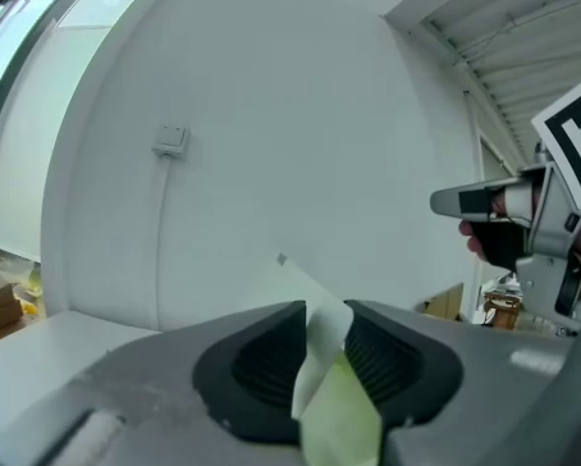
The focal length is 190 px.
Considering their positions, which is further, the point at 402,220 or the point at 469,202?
the point at 402,220

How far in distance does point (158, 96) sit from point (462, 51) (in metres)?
2.09

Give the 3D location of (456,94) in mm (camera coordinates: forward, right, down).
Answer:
(946, 1303, -1084)

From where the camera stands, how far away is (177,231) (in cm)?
50.2

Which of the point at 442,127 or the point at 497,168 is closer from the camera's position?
the point at 442,127

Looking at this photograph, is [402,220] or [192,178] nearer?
[192,178]

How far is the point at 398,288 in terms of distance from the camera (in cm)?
78.2

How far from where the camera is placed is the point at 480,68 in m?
0.82

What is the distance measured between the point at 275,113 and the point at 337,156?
26.0 cm

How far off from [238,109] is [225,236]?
382mm

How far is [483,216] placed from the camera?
4.33 inches

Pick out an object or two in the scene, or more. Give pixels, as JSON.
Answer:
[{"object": "cover", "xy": [334, 420]}]

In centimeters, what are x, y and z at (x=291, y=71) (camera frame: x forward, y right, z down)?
(54.3, -1.6, -56.8)

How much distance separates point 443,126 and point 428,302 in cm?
107.1

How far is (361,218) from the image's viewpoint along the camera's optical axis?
0.69 m

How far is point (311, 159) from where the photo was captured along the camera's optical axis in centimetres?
60.5

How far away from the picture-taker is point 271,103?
541 millimetres

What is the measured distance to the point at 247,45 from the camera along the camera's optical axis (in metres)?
0.48
